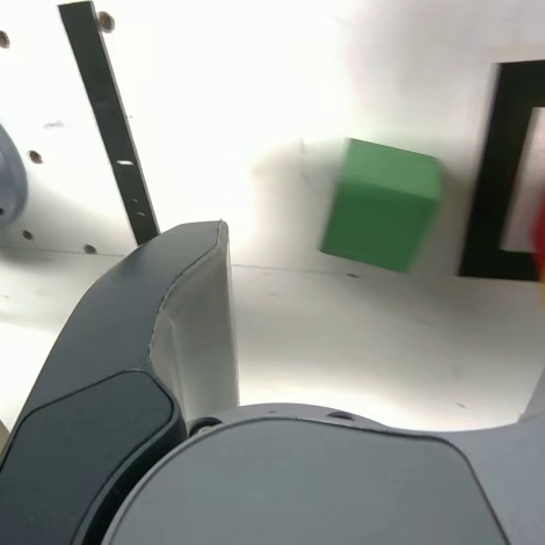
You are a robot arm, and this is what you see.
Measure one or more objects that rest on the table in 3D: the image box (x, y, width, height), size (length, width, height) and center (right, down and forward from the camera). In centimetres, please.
1. green cube: [321, 140, 121, 131]; [3.9, 3.8, 4.1]; [4.8, -3.3, 20.9] cm

